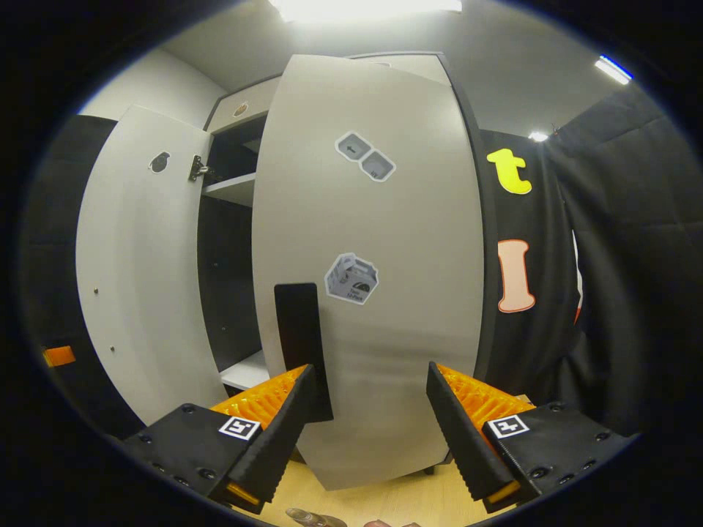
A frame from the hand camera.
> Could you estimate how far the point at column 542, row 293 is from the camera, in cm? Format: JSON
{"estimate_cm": 67.8}
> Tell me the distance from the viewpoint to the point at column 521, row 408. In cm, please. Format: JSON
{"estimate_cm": 6.5}
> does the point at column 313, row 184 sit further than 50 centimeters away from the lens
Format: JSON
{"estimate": false}
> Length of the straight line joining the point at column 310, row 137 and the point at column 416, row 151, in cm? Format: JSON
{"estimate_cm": 13.8}
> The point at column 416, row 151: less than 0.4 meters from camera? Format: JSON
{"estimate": true}
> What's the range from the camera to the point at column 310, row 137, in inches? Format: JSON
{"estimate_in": 10.4}
